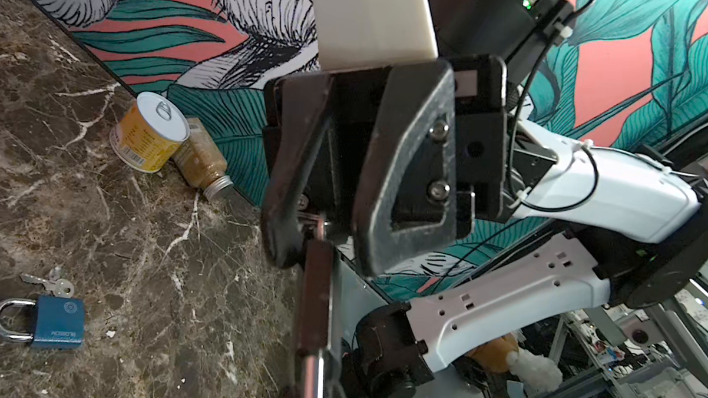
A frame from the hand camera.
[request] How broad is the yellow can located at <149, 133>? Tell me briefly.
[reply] Close to 93 millimeters.
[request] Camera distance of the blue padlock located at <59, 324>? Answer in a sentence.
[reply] Its depth is about 309 millimeters.
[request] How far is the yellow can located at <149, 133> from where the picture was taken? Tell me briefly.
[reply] Looks like 474 millimeters.
